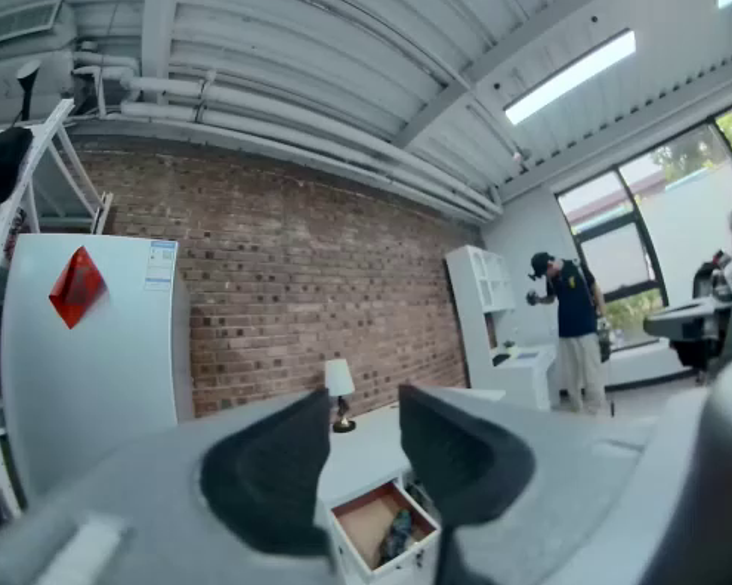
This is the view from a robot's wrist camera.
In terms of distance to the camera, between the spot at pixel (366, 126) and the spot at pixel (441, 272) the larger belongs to the spot at pixel (441, 272).
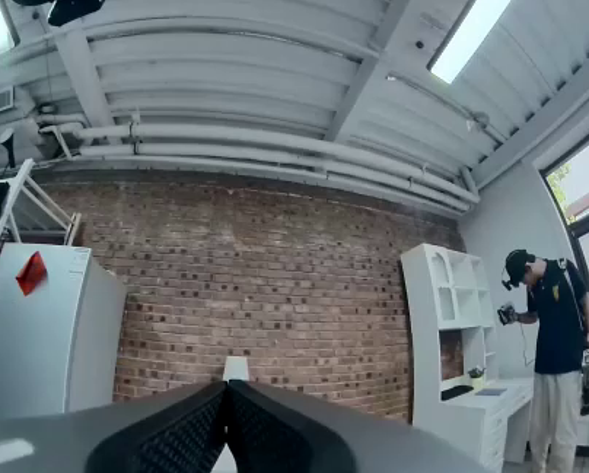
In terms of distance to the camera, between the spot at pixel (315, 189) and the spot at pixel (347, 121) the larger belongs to the spot at pixel (315, 189).
